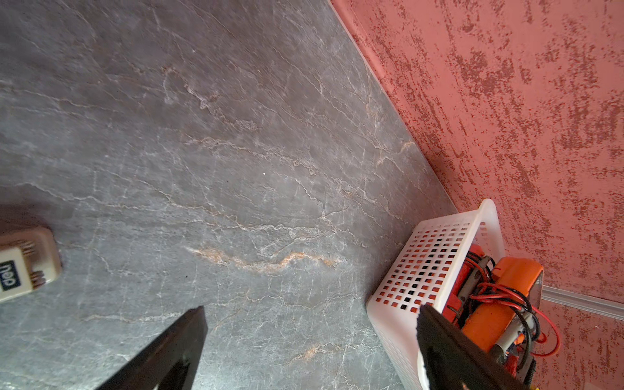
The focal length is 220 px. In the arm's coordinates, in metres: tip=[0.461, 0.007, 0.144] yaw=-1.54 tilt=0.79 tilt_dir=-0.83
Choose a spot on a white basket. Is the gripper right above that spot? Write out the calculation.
White basket: pixel (425, 268)
Spot straight below the gripper: (222, 255)
Offset right in the image ≈ 0.246 m
Offset up in the image ≈ -0.044 m
Image right, in the arm's axes = (cos(yaw), sin(yaw)) = (cos(-1.54), sin(-1.54)) = (0.031, -1.000)
Image up, in the arm's axes = (-sin(yaw), cos(yaw)) = (1.000, 0.031)
Move = offset right * image right + offset up * image up = 0.246 * (0.031, -1.000) + (-0.044) * (1.000, 0.031) = (-0.036, -0.247) m
New position = tip + move = (0.461, 0.007) + (-0.036, -0.247) = (0.425, -0.240) m
Distance to move = sqrt((-0.036)^2 + (-0.247)^2) = 0.250 m
Lined up (within 0.02 m)? 0.250 >= 0.02, so no
